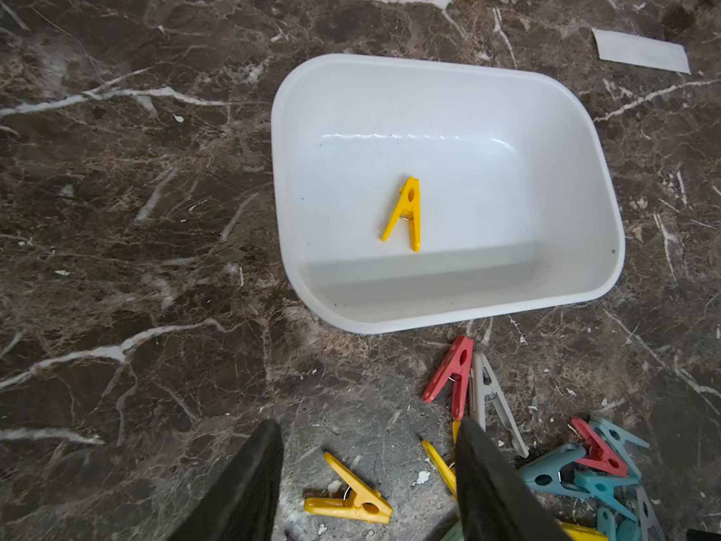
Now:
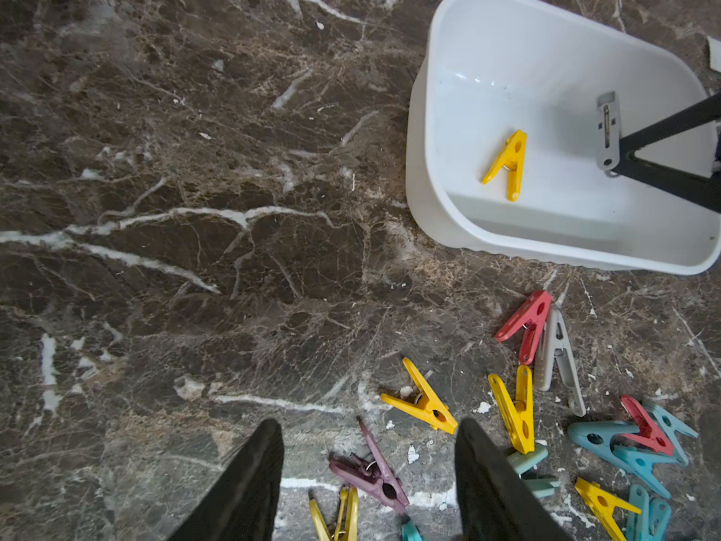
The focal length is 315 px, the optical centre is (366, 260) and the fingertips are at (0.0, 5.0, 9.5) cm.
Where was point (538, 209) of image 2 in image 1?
[446, 251]
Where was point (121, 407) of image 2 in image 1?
out of view
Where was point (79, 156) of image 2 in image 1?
out of view
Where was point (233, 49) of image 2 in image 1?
[82, 169]
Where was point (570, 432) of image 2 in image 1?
[519, 476]
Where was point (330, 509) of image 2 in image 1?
out of view
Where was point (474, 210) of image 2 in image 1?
[378, 273]
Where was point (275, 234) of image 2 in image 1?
[159, 359]
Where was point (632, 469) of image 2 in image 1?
[591, 495]
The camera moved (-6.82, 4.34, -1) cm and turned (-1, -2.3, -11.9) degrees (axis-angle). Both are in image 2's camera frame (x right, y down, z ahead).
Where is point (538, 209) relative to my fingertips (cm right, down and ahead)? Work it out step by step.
In image 1: (446, 251)
Lens distortion: small
Corrected for the turn = (446, 251) rotated by (1, 2.3, 11.9) degrees = (460, 264)
Parallax in x = 460 − 538 = -78 px
Pixels from centre = 460 − 366 = 94 px
Depth = (focal length × move right − pixels from centre × move ahead) ÷ parallax = (315 × (-6.82) − 94 × (-1)) ÷ (-78) = (-2148.3 − (-94)) ÷ (-78) = -2054.3 ÷ (-78) = 26.3 cm
Right of the camera ≈ 14.3 cm
Down from the camera ≈ -4.0 cm
Offset = (right, down, depth) − fingertips = (14.3, -4.0, 26.3) − (0.0, 5.0, 9.5) = (14.3, -9.0, 16.8) cm
Between the fingers? no
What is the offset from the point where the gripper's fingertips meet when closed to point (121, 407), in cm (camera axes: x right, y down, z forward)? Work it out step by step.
In image 1: out of view, so can't triangulate
Estimated depth ≈ 17.8 cm
Right of the camera ≈ -13.9 cm
Down from the camera ≈ 7.8 cm
Offset = (right, down, depth) − fingertips = (-13.9, 7.8, 17.8) − (0.0, 5.0, 9.5) = (-13.9, 2.8, 8.3) cm
Between the fingers? no
